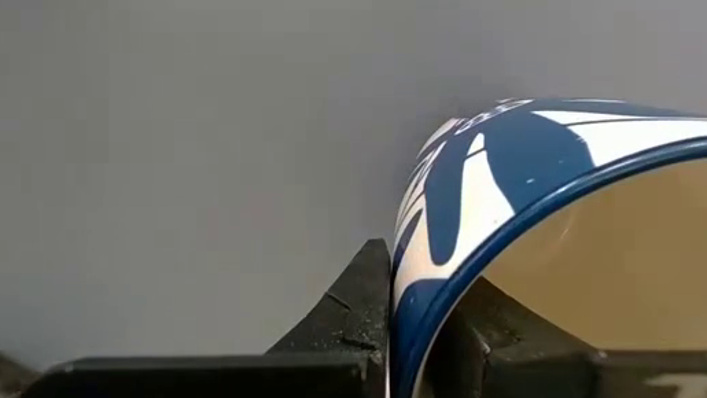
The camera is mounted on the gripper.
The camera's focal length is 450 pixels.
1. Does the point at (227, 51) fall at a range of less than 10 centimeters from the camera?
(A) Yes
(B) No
(B) No
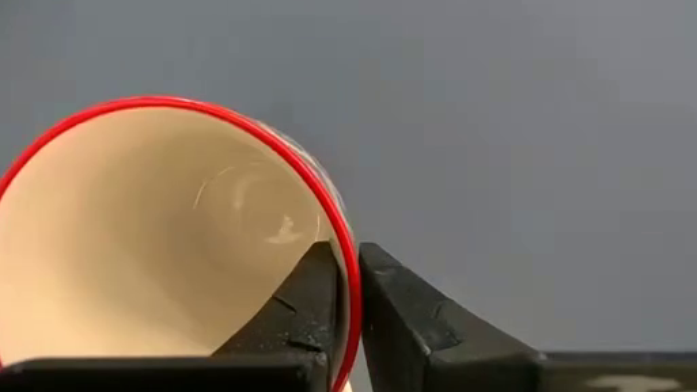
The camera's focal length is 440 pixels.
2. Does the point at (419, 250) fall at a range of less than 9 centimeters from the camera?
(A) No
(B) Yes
(A) No
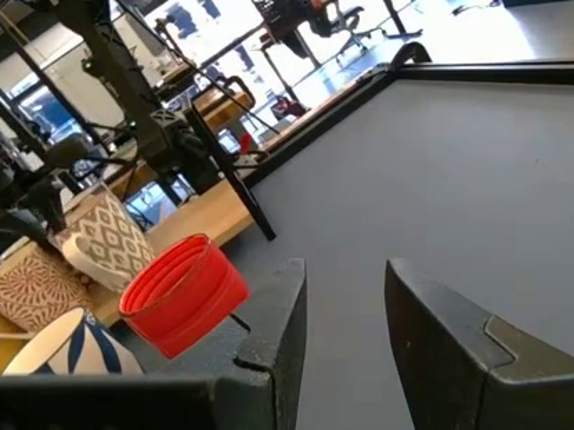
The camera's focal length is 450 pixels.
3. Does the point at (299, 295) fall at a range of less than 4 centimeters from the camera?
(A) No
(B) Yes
(A) No
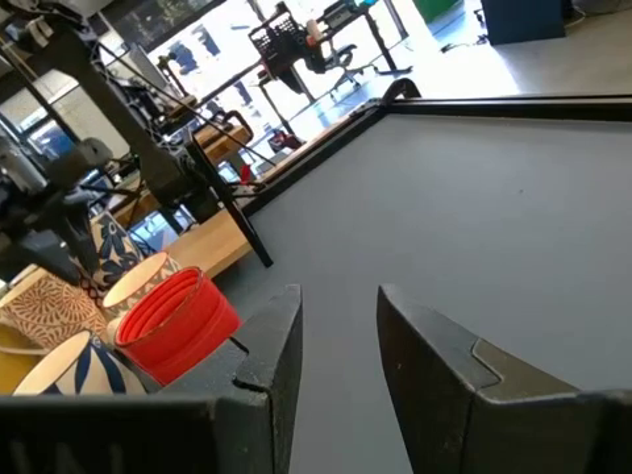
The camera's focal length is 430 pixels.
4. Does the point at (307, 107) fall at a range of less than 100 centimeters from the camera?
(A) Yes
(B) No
(B) No
